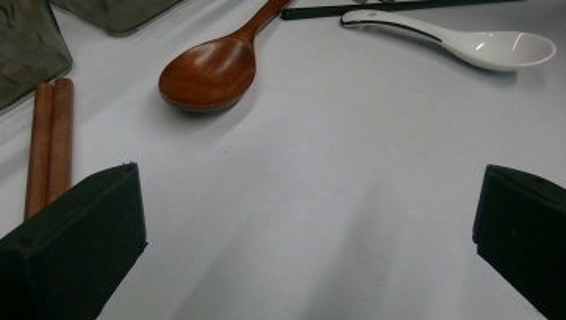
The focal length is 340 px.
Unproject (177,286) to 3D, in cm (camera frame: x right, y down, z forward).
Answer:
(-3.8, 4.5, 12.1)

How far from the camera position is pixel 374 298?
129mm

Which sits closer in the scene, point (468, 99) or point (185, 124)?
point (185, 124)

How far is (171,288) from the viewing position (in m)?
0.12

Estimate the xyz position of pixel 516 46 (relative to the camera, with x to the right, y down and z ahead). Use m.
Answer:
(0.155, -0.076, 0.224)

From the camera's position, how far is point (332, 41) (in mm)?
224

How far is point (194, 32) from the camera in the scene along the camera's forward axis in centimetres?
20.9

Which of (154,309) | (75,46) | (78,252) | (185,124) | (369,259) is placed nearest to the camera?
(78,252)

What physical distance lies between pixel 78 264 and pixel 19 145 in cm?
11.6

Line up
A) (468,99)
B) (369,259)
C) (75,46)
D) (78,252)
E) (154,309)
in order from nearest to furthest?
(78,252), (154,309), (369,259), (75,46), (468,99)

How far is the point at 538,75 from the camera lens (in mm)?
235

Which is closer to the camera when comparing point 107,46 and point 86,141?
point 86,141

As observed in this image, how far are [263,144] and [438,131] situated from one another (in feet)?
0.32

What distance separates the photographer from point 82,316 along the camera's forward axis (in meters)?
0.07

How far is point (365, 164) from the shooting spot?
0.17m

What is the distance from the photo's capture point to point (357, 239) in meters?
0.14

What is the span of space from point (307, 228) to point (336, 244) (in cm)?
1.4

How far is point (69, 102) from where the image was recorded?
0.16 meters

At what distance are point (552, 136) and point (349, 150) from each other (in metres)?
0.13

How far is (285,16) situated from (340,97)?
0.08 metres

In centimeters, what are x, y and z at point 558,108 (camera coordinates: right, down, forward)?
(17.5, -3.3, 21.5)

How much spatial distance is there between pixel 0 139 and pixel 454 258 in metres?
0.20

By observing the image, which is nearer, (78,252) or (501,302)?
(78,252)
